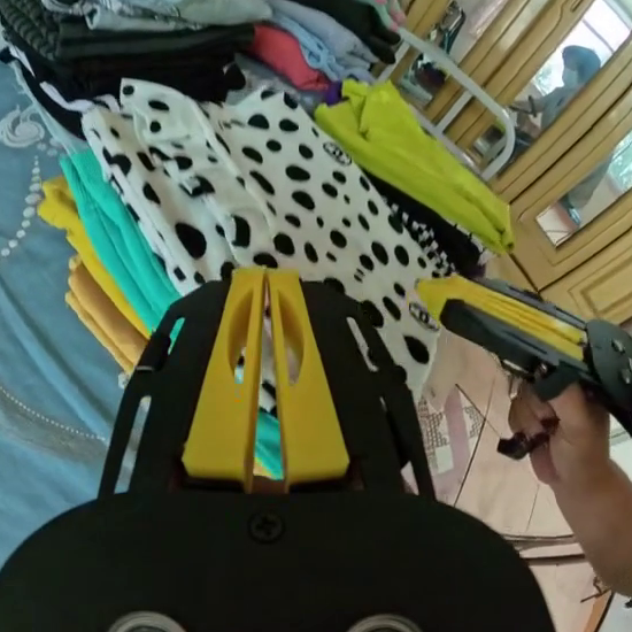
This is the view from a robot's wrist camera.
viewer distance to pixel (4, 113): 13.1 in.
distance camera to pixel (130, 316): 11.5 in.
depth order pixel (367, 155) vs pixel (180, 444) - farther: Pixel (367, 155).
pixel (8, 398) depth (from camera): 9.1 in.
